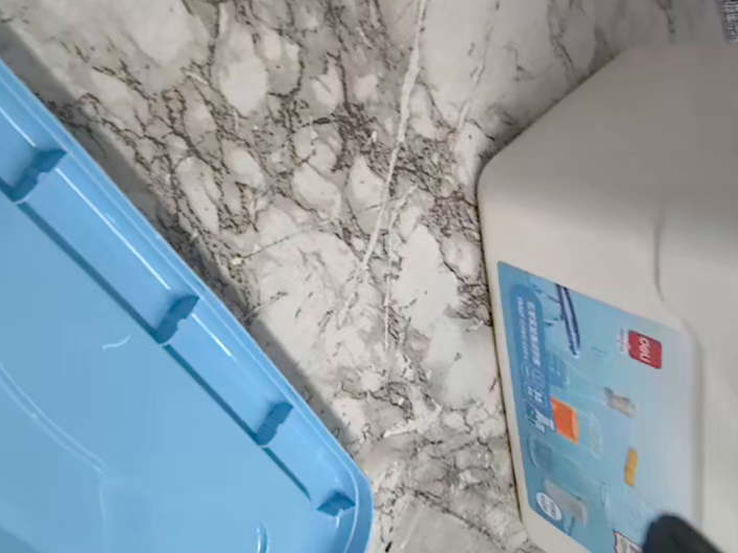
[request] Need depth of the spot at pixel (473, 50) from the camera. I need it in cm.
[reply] The depth of the spot at pixel (473, 50) is 35.8 centimetres.
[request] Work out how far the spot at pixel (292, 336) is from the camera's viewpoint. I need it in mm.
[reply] Along the camera's viewing axis, the spot at pixel (292, 336) is 316 millimetres out.
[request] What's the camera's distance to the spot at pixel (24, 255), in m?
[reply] The range from the camera to the spot at pixel (24, 255) is 0.209 metres.
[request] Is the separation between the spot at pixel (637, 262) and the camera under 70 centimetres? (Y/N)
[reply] Y.
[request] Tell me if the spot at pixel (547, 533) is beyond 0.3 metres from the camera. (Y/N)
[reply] Y.
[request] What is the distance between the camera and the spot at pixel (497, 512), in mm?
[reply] The spot at pixel (497, 512) sits 503 millimetres from the camera.
